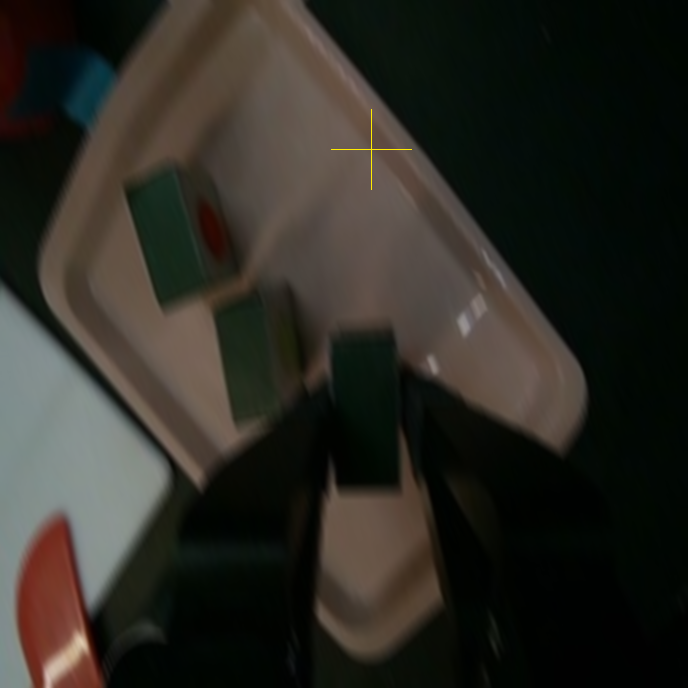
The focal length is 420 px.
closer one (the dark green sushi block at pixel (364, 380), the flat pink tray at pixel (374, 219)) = dark green sushi block
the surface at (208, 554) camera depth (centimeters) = 7
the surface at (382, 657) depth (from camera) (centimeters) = 21
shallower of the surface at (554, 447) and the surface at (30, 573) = surface at (554, 447)
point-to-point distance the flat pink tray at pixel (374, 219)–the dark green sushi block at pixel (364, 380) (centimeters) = 8
